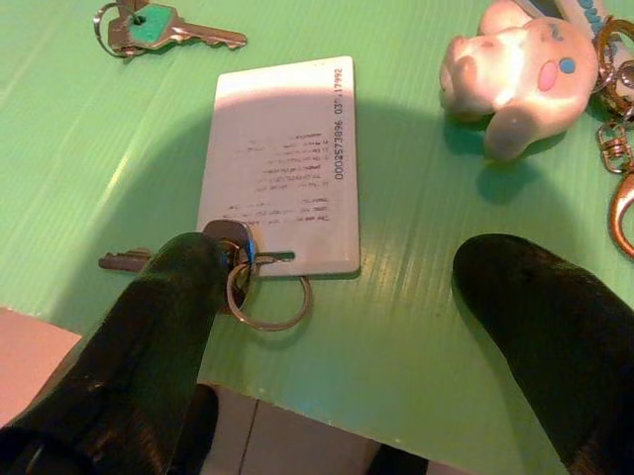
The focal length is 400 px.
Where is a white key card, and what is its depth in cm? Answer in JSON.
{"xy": [282, 157], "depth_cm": 12.3}
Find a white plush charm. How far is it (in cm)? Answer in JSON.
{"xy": [505, 80], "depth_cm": 10.4}
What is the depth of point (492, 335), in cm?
8.8
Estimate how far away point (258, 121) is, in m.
0.13
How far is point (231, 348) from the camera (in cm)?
10.9
